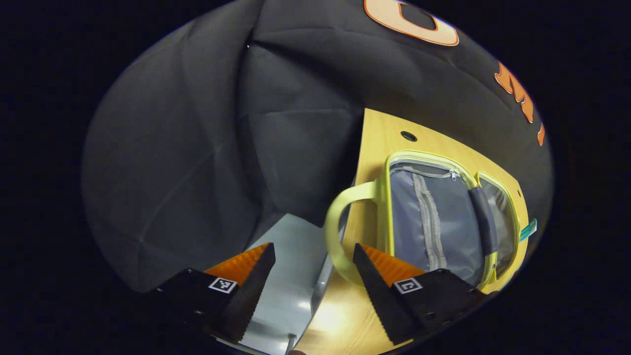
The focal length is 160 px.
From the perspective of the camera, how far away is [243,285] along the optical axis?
0.067 metres

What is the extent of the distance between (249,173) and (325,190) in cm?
37.6

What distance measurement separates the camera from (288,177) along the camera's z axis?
70.3 centimetres

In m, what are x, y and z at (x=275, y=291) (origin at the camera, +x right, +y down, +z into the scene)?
(-0.209, 0.677, 0.628)

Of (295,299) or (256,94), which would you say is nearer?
(256,94)

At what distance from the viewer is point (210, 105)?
290 millimetres

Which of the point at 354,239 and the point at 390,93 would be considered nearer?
the point at 354,239

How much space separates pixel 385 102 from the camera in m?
0.445

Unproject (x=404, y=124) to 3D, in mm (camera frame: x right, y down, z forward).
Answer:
(307, -215, 443)

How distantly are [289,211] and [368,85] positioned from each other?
85.2 cm

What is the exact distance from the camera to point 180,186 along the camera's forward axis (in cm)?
29.9

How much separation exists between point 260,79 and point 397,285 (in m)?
0.566

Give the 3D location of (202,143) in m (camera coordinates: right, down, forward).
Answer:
(-0.291, -0.109, 0.326)

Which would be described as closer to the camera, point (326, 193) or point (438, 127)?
point (438, 127)

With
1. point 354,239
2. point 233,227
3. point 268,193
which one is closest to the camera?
point 354,239

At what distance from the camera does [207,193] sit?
0.399 m

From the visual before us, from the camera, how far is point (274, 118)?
0.488 m

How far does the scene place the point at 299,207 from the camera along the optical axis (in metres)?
0.891

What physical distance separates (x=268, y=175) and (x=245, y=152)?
0.211 meters

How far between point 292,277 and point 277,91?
96.2 cm

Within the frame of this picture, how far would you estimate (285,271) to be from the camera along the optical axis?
0.720 meters

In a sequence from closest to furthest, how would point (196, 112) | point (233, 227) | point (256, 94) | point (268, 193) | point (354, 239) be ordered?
point (354, 239), point (196, 112), point (256, 94), point (233, 227), point (268, 193)

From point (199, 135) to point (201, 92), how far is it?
0.419 ft
